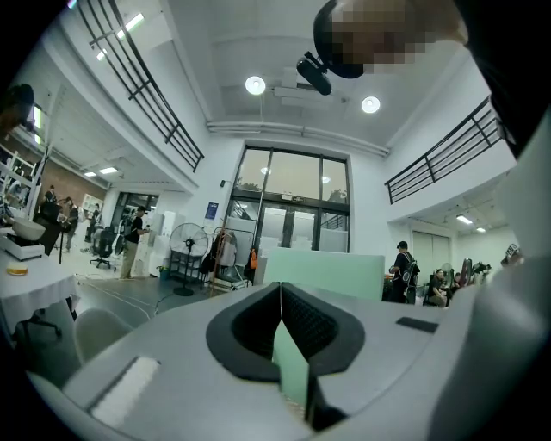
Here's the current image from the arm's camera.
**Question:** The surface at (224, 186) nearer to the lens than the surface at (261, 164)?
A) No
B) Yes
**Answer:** B)

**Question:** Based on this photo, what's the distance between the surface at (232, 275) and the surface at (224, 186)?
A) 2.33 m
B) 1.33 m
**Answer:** A)

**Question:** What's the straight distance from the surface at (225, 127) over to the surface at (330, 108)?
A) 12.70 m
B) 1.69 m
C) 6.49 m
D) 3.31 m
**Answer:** D)

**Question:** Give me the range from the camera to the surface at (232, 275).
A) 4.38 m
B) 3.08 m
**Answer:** B)

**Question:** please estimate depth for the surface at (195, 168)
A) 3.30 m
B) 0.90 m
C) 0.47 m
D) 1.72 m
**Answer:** A)

